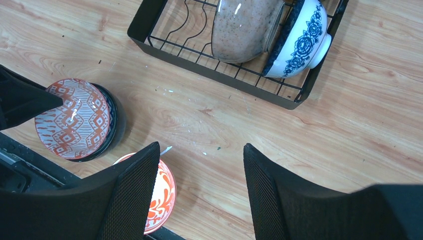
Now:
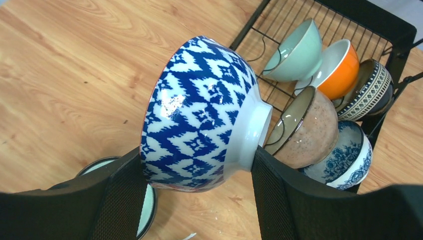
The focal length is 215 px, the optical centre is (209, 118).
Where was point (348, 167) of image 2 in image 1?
[287, 34]
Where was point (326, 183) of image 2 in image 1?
[272, 62]
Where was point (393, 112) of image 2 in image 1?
out of view
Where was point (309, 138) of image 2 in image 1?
[233, 11]
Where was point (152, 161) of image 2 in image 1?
moved
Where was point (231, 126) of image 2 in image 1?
moved
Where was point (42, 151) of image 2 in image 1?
hidden
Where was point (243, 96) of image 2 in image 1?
out of view
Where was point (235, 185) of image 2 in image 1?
[204, 98]
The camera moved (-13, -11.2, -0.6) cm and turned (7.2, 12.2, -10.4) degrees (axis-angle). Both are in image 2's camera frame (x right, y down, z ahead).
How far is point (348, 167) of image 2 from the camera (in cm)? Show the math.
Match in image 1: (287, 34)
Lens distortion: small
Without the rotation = (287, 34) rotated by (-7.2, -12.2, 10.4) degrees = (247, 77)
Disparity in x = 247 - 348 = -101 px
Pixels from centre = 247 - 209 = 38 px
Depth = (focal length * move right - pixels from centre * move ahead) / disparity = (215 * (-13) - 38 * (-0.6)) / (-101) = (-2795 - (-22.8)) / (-101) = -2772.2 / (-101) = 27.4 cm
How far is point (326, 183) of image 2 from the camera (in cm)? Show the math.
Match in image 1: (272, 62)
Lens distortion: small
Without the rotation = (272, 62) rotated by (-7.2, -12.2, 10.4) degrees = (230, 99)
Disparity in x = 230 - 326 = -96 px
Pixels from centre = 230 - 209 = 21 px
Depth = (focal length * move right - pixels from centre * move ahead) / disparity = (215 * (-13) - 21 * (-0.6)) / (-96) = (-2795 - (-12.6)) / (-96) = -2782.4 / (-96) = 29.0 cm
